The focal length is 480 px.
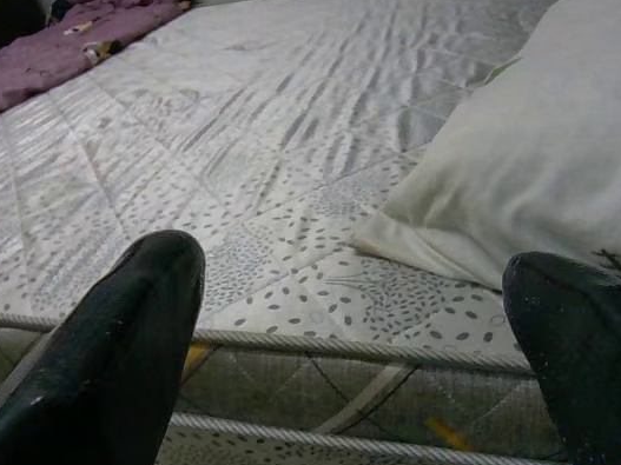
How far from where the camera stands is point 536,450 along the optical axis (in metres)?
0.292

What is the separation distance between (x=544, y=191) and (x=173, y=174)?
43.4 centimetres

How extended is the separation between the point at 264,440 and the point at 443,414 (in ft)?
0.453

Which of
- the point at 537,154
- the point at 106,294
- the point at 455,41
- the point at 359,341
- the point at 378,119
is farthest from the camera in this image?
the point at 455,41

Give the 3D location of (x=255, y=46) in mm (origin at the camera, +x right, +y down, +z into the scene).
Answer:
(-118, -395, 1020)

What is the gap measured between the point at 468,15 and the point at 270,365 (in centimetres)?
86.8

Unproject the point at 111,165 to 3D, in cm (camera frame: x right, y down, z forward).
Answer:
(-26.5, -9.0, 64.5)

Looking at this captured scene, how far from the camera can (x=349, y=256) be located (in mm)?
399

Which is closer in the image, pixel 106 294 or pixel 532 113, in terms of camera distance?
pixel 106 294

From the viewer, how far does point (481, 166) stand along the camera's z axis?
0.313 metres

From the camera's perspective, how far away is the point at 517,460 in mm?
299

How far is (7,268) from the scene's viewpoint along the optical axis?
1.574 feet

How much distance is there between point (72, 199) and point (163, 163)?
0.115 metres

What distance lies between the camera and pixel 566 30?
360 mm

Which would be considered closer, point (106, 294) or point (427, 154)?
point (106, 294)

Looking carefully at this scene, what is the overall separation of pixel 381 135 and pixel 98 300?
0.532 metres

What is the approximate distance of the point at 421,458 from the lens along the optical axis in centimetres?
32.6

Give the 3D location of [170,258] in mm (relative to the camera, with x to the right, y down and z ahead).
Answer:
(-25, 5, 85)

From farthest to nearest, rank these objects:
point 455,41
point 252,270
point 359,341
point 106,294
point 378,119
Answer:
1. point 455,41
2. point 378,119
3. point 252,270
4. point 359,341
5. point 106,294

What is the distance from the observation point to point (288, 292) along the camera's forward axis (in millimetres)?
375

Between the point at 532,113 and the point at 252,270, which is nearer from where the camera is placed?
the point at 532,113

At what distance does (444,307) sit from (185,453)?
9.83 inches

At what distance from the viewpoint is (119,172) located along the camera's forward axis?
2.029 feet
